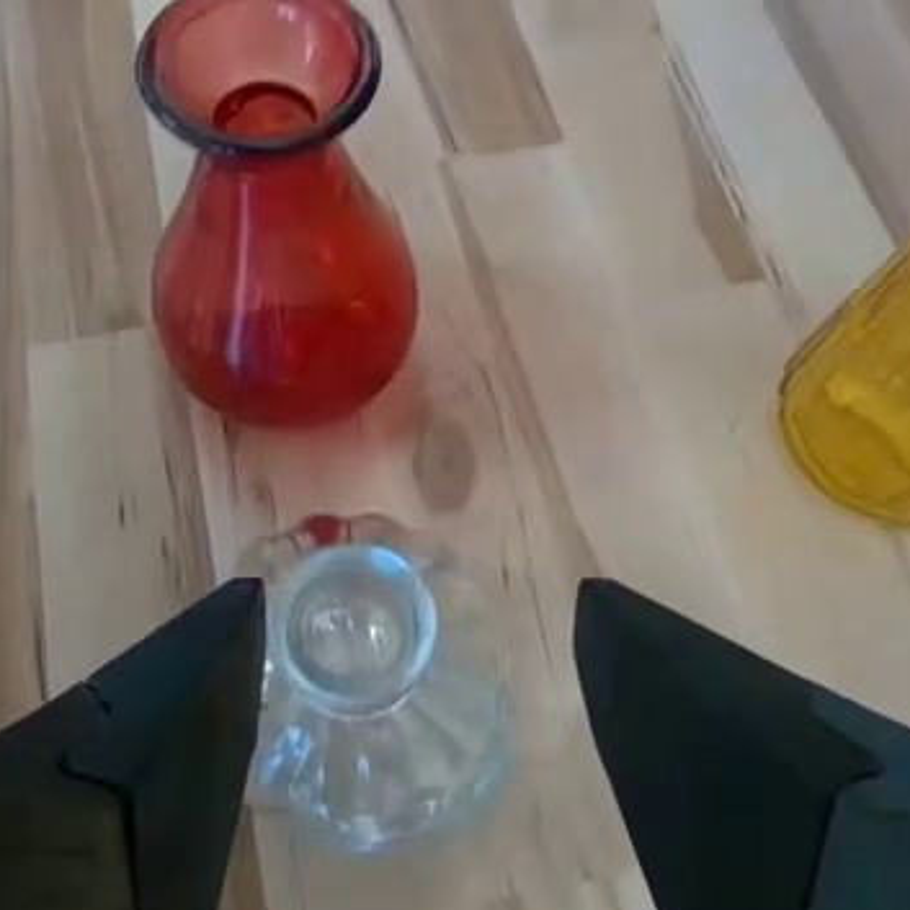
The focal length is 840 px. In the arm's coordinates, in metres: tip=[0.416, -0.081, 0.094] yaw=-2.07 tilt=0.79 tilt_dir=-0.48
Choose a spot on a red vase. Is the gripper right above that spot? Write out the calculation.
Red vase: at (284, 266)
Where the gripper would land: (422, 665)
Gap right in the image ≈ -0.027 m
Gap up in the image ≈ 0.085 m
Image right, in the arm's axes = (cos(yaw), sin(yaw)) = (cos(-2.07), sin(-2.07)) = (-0.479, -0.878)
Image up, in the arm's axes = (-sin(yaw), cos(yaw)) = (0.878, -0.479)
Move = gap right × image right + gap up × image up = -0.027 × (-0.479, -0.878) + 0.085 × (0.878, -0.479) = (0.088, -0.017) m
Target = tip + move = (0.416, -0.081) + (0.088, -0.017) = (0.504, -0.098) m
Length of the move = √(0.088² + (-0.017)²) = 0.090 m
Lined up (within 0.02 m)? 0.090 ≥ 0.02, so no
